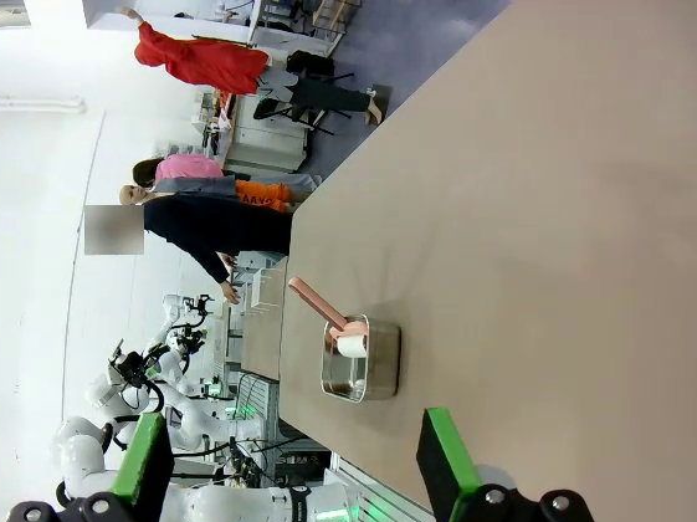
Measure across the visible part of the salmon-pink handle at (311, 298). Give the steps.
Physical size ≈ 10.7 cm
Edge pixels: (290, 279), (343, 326)
Size in pixels = √((343 - 290)² + (326 - 279)²) = 71 px
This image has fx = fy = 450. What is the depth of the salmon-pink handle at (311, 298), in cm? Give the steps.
Depth = focal length × physical size / size in pixels = 450 × 10.7 / 71 = 67.8 cm
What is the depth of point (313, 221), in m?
1.106
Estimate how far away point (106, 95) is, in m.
4.695
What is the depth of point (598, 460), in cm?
29.0
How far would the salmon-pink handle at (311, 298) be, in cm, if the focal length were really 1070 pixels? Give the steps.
Depth = focal length × physical size / size in pixels = 1070 × 10.7 / 71 = 161.3 cm
